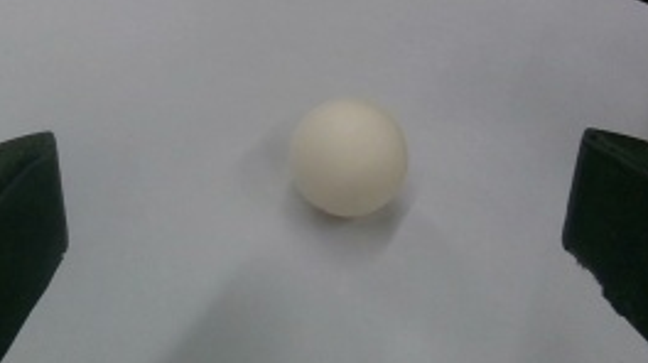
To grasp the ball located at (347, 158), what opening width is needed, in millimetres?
Approximately 39 millimetres.
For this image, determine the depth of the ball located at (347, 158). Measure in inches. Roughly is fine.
Approximately 7 inches.
